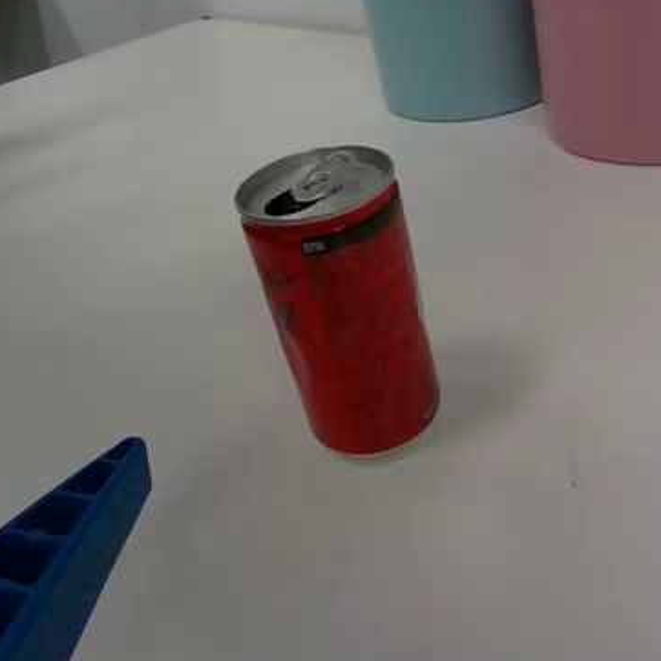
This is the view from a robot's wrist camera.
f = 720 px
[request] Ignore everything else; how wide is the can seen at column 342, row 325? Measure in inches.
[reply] 1.9 in
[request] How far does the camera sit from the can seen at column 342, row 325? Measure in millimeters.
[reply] 231 mm
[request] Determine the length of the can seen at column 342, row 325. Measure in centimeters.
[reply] 11.0 cm
